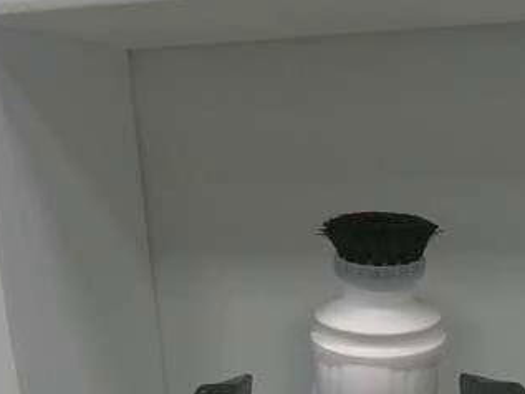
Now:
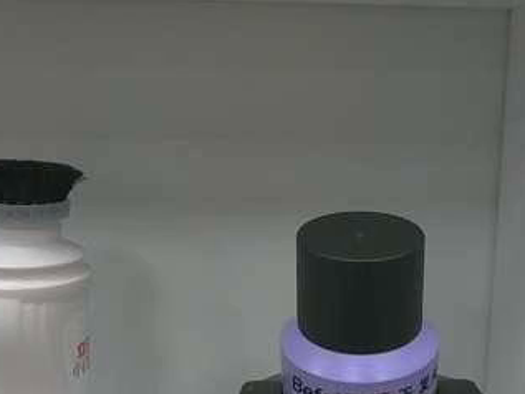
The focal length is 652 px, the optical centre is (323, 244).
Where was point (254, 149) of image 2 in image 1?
out of view
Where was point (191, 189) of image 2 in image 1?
[508, 230]
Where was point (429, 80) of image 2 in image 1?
out of view
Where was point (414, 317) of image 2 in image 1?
out of view
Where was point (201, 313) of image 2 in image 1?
[514, 363]
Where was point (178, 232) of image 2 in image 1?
[492, 277]
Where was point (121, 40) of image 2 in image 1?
[438, 75]
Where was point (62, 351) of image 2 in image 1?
out of view
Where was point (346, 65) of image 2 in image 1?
out of view
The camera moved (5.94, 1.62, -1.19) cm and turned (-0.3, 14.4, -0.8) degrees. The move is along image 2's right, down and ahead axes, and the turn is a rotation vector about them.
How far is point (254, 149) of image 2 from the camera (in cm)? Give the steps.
Match in image 1: out of view, so can't triangulate
Depth by eye ≈ 25.9 cm
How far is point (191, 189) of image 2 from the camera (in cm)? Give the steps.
Match in image 1: (508, 230)
Lens distortion: small
Without the rotation = (508, 230) rotated by (0.3, -14.4, 0.8) degrees = (340, 229)
Disparity in x = 340 − 191 = 149 px
Pixels from centre = 340 − 323 = 17 px
Depth = (focal length × move right − pixels from centre × move ahead) ÷ disparity = (652 × 5.94 − 17 × (-1.19)) ÷ 149 = (3872.88 − (-20.23)) ÷ 149 = 3893.11 ÷ 149 = 26.1 cm
